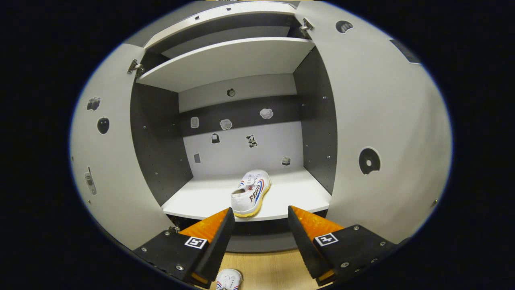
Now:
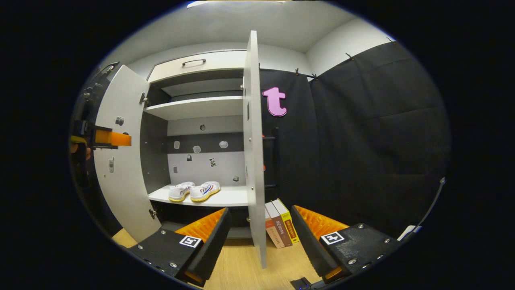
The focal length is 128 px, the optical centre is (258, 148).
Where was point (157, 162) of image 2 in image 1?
[169, 151]
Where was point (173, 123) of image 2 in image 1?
[186, 94]
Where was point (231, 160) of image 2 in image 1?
[280, 136]
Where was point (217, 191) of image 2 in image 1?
[268, 189]
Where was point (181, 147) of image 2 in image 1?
[202, 124]
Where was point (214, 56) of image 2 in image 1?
[238, 1]
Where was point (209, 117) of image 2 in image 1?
[238, 77]
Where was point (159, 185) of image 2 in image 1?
[176, 185]
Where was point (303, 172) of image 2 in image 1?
hidden
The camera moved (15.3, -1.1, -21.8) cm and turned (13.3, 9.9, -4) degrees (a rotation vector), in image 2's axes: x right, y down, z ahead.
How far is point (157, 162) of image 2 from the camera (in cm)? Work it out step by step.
Same point in image 1: (169, 151)
Lens distortion: too large to triangulate
Depth by eye: about 53.5 cm
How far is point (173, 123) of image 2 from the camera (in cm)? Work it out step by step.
Same point in image 1: (186, 94)
Lens distortion: too large to triangulate
Depth by eye: about 66.3 cm
